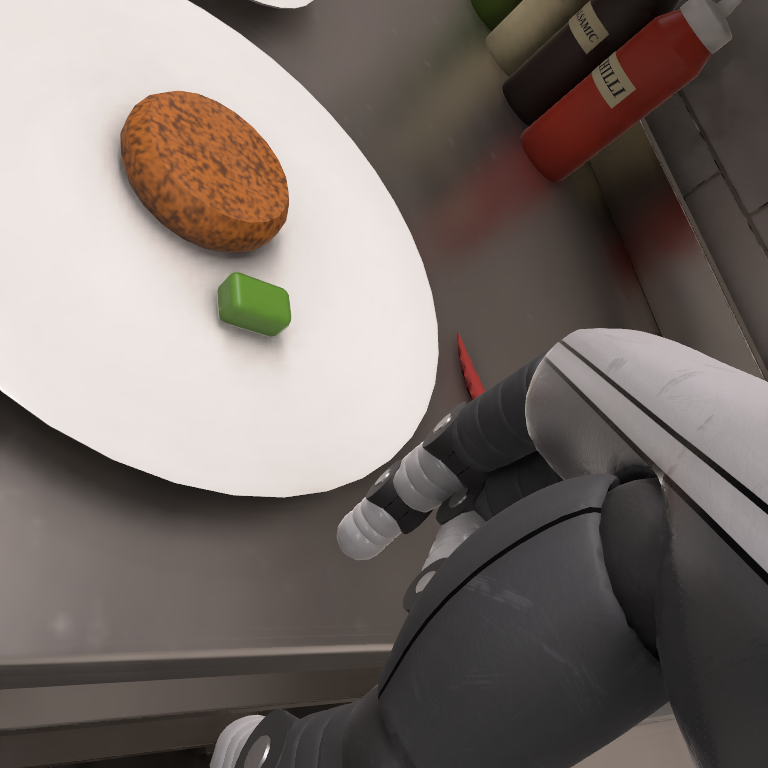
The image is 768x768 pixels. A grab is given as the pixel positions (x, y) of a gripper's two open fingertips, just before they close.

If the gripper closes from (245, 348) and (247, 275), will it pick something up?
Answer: Yes

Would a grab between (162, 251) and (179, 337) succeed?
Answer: No

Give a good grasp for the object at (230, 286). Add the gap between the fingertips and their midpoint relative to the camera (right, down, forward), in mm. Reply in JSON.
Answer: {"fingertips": [[245, 271], [251, 352]], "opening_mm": 42, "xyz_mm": [-58, -32, 303]}

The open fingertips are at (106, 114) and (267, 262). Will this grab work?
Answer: Yes

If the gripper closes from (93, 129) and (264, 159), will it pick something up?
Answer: Yes

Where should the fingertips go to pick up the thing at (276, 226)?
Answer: [[115, 109], [280, 245]]

